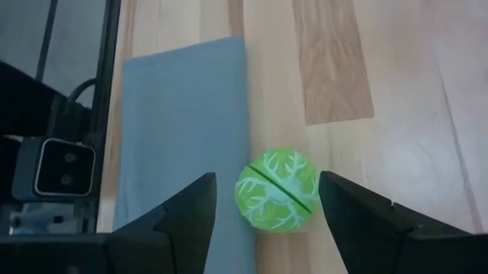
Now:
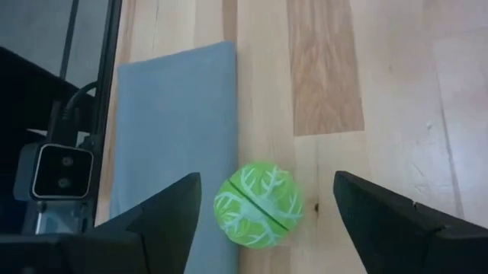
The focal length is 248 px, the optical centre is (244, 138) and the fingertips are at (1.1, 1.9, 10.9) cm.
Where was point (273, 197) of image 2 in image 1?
[297, 179]
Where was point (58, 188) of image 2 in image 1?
[60, 185]
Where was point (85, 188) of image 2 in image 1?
[88, 186]
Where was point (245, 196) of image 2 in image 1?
[269, 180]
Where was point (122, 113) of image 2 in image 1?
[127, 108]
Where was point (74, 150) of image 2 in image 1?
[76, 146]
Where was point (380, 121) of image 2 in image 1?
[388, 108]
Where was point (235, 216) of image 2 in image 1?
[260, 200]
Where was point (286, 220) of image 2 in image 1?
[310, 202]
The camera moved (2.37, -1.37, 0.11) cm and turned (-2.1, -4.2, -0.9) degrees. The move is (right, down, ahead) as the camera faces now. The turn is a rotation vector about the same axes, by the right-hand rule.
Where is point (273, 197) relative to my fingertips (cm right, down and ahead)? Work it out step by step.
Match in image 1: (297, 179)
Lens distortion: small
Corrected for the turn = (297, 179) rotated by (2.1, 4.2, 0.9) degrees = (315, 171)
Disparity in x = 315 - 273 = 42 px
Pixels from centre = 315 - 244 = 71 px
Depth = (focal length * move right - pixels from centre * move ahead) / disparity = (248 * 2.37 - 71 * 0.11) / 42 = (587.76 - 7.81) / 42 = 579.95 / 42 = 13.8 cm
Right of the camera = (x - centre x) * depth / focal length = (273 - 244) * 13.8 / 248 = 1.6 cm
Down from the camera = (y - centre y) * depth / focal length = (197 - 138) * 13.8 / 248 = 3.3 cm
From the fingertips = (right, down, depth) - fingertips = (1.6, 3.3, 13.8) - (1.1, 1.9, 10.9) = (0.5, 1.4, 2.9) cm
Between the fingers? no
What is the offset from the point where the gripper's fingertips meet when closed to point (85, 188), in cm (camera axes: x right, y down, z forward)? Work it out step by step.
Match in image 1: (88, 186)
Lens distortion: small
Corrected for the turn = (88, 186) rotated by (2.1, 4.2, 0.9) degrees = (113, 173)
Disparity in x = 113 - 85 = 28 px
Pixels from centre = 113 - 244 = -131 px
Depth = (focal length * move right - pixels from centre * move ahead) / disparity = (248 * 2.37 - (-131) * 0.11) / 28 = (587.76 - (-14.41)) / 28 = 602.17 / 28 = 21.5 cm
Right of the camera = (x - centre x) * depth / focal length = (85 - 244) * 21.5 / 248 = -13.8 cm
Down from the camera = (y - centre y) * depth / focal length = (188 - 138) * 21.5 / 248 = 4.3 cm
From the fingertips = (right, down, depth) - fingertips = (-13.8, 4.3, 21.5) - (1.1, 1.9, 10.9) = (-14.9, 2.4, 10.6) cm
Between the fingers? no
